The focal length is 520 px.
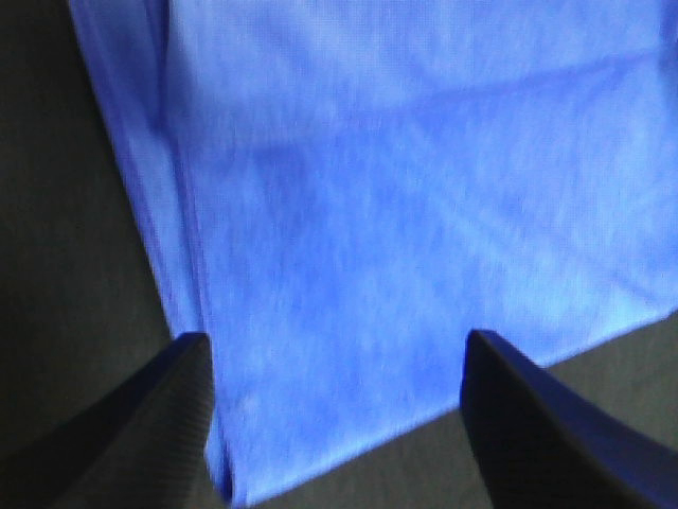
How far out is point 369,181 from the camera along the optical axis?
22.3cm

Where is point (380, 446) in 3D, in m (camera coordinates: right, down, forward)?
(0.020, 0.098, 0.240)

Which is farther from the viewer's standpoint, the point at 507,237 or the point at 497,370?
the point at 507,237

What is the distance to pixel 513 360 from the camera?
0.331ft

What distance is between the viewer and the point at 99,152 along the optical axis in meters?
0.177

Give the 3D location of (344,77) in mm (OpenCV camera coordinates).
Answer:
(3, -62, 213)

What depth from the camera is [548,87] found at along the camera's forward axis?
268 mm

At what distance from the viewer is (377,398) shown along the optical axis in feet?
0.776

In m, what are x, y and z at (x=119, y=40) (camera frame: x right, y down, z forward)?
(-0.072, -0.063, 0.175)

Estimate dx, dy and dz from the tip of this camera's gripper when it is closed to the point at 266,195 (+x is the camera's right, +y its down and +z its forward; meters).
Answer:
(-0.027, -0.046, 0.081)

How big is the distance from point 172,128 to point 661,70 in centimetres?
28.4

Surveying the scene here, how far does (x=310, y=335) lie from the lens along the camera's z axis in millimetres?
219

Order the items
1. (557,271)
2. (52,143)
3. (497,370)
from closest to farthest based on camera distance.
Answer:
1. (497,370)
2. (52,143)
3. (557,271)

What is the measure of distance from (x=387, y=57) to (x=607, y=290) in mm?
188

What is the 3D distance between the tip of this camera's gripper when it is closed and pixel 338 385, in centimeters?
11.2

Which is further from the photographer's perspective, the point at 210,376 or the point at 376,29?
the point at 376,29

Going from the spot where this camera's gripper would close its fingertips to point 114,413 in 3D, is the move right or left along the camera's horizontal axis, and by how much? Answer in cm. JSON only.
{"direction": "left", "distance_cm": 3.5}

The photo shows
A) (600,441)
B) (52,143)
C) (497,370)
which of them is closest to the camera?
(600,441)

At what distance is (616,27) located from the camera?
11.23 inches

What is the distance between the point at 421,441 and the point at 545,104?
17.8 cm

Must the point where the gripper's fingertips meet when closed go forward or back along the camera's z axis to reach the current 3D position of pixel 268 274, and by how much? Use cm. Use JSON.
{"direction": "forward", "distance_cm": 8.6}

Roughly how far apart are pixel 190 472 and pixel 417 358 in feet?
0.509

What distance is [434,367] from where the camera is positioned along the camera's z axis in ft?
0.817

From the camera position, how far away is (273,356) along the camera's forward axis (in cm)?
21.2

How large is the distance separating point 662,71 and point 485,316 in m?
0.186

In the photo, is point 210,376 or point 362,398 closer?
point 210,376

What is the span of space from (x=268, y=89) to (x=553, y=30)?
157 mm
